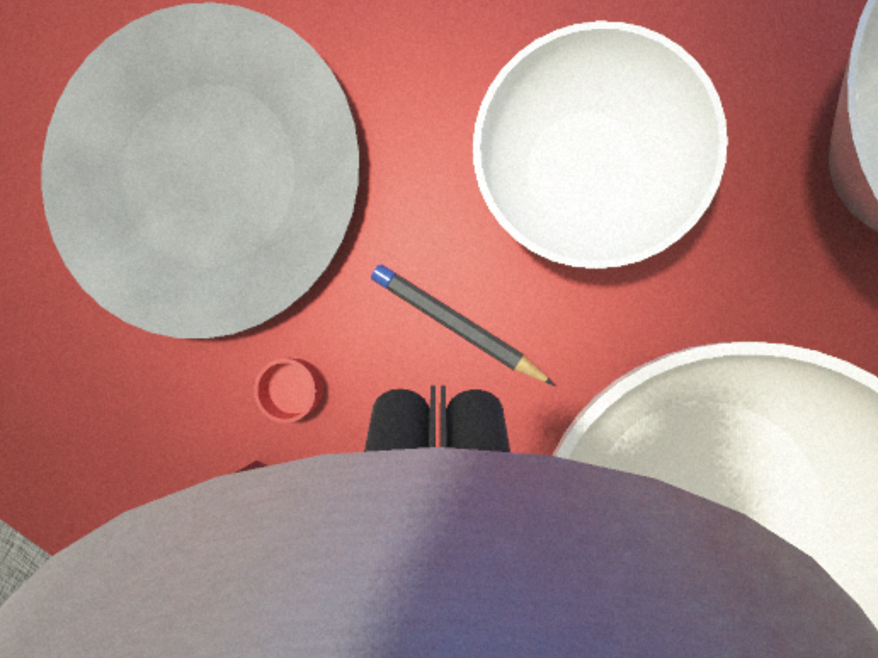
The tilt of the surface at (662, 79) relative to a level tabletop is 69 degrees.
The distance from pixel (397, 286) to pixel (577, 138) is 5 inches.
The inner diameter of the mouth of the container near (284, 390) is 1 inch.
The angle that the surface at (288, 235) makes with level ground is 23 degrees.
